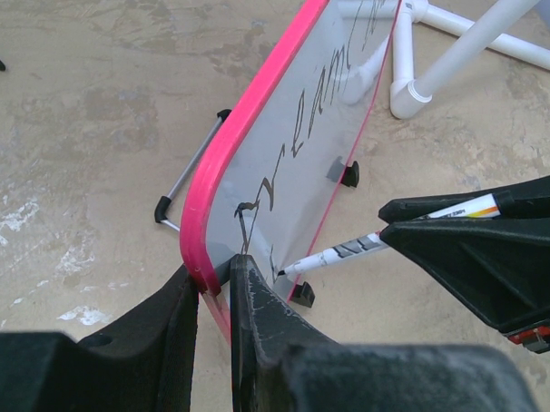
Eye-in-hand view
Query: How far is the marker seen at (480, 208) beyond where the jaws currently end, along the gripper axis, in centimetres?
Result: 3.9
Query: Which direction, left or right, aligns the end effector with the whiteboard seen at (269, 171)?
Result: right
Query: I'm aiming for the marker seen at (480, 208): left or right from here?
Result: right
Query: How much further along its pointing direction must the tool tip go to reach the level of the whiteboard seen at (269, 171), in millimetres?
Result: 29
